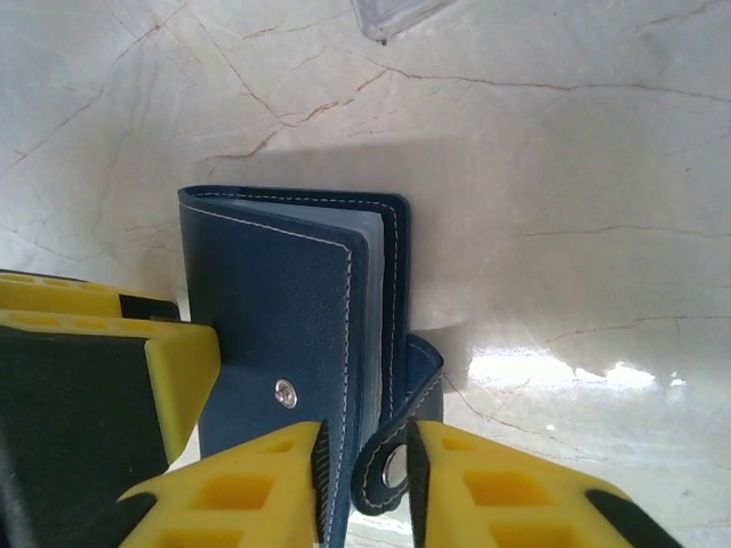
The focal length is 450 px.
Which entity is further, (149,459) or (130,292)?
(130,292)

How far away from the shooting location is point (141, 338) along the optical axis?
0.11m

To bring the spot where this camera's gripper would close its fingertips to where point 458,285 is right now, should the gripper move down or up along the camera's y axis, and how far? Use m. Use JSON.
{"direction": "up", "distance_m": 0.032}

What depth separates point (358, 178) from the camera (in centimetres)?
12.9

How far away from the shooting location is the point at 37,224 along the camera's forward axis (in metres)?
0.20

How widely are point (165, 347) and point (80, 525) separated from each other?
0.04 m

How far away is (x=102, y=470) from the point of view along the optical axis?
0.351 ft

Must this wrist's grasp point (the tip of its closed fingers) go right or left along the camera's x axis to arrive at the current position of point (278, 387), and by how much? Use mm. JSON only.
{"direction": "left", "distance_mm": 25}

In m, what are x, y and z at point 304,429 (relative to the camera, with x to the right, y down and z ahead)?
(-0.010, 0.029, 0.084)

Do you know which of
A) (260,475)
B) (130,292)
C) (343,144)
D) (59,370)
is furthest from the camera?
(130,292)

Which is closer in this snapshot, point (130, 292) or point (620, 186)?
point (620, 186)

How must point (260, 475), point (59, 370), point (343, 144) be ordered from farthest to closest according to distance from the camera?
point (343, 144)
point (59, 370)
point (260, 475)

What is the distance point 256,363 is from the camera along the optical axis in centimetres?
13.4

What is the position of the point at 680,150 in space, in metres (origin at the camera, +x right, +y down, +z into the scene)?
(0.069, -0.027, 0.095)

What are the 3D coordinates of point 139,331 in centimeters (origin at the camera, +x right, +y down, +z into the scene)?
(-5.7, 1.5, 11.6)

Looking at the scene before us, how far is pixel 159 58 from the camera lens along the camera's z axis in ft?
0.49

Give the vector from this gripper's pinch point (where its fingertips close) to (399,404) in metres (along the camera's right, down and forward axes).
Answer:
(0.010, 0.003, 0.038)

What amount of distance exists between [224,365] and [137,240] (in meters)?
0.07

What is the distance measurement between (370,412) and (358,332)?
26 millimetres

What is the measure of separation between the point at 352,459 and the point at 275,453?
1.80 inches

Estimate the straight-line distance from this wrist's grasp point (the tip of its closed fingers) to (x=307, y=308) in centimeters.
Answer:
3.8

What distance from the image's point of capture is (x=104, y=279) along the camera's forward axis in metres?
0.19

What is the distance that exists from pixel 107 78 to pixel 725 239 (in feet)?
0.63

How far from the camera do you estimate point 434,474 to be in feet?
0.22

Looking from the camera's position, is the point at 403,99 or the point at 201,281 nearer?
the point at 403,99

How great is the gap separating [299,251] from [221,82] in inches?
2.65

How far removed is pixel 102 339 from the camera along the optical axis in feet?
0.34
